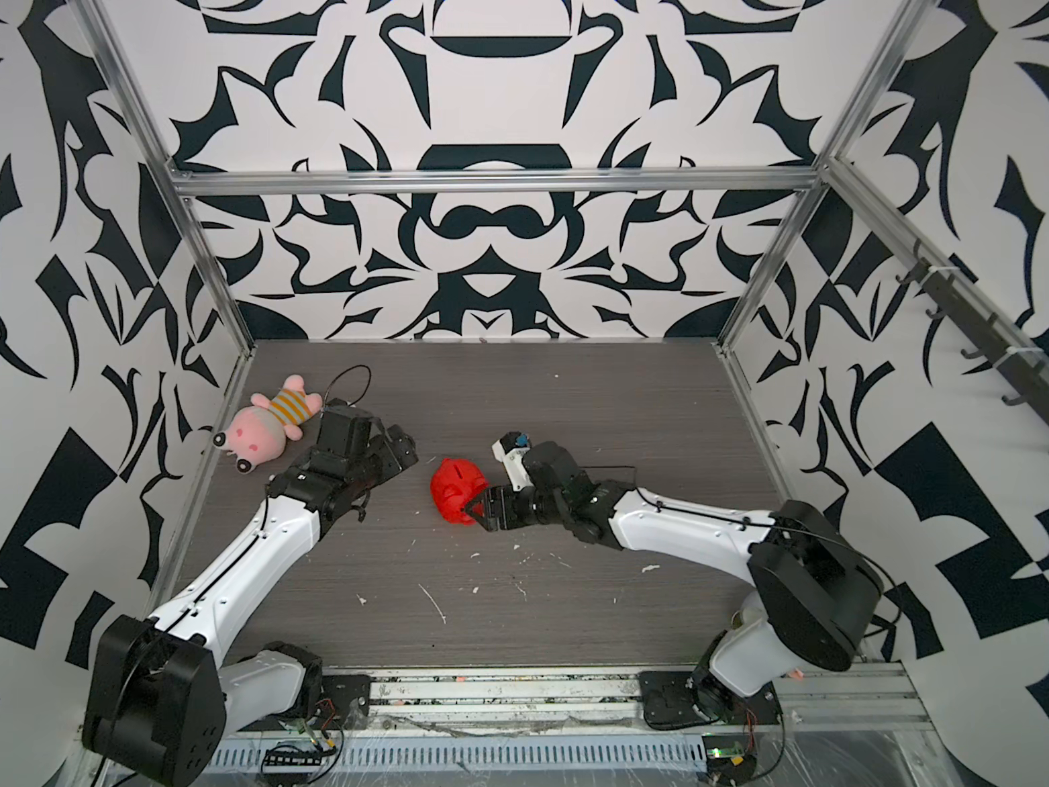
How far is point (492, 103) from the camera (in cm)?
85.9
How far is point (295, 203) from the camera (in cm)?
99.5
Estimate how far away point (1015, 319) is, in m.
0.62
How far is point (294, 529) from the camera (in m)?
0.54
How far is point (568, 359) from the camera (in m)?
1.24
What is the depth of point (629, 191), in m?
0.99
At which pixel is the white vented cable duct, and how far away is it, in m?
(358, 753), 0.716 m
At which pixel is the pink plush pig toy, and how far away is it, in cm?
(256, 434), 96.8 cm
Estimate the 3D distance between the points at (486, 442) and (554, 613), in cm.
30.2
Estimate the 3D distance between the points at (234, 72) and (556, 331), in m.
0.82
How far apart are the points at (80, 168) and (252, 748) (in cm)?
87.2
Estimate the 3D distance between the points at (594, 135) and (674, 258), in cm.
35.0
